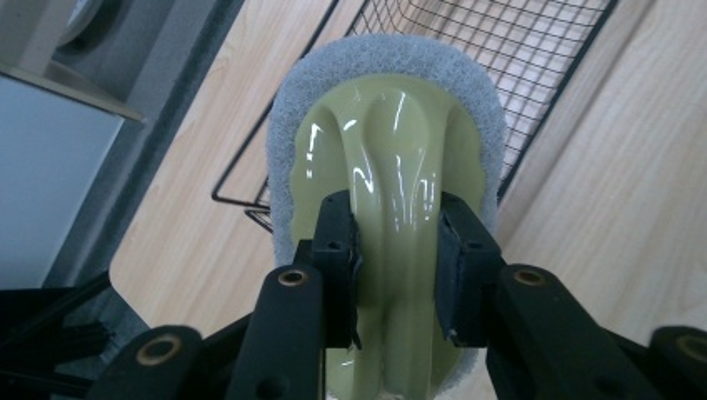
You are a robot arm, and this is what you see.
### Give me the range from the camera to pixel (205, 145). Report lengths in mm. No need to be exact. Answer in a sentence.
Its depth is about 402 mm.

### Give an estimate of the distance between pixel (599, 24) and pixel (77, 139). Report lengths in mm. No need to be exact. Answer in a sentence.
The distance is about 1473 mm.

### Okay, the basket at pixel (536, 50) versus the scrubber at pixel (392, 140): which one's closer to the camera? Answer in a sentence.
The scrubber is in front.

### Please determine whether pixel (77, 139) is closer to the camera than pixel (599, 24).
No

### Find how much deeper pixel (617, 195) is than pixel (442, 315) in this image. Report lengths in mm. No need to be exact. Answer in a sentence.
Pixel (617, 195) is farther by 163 mm.

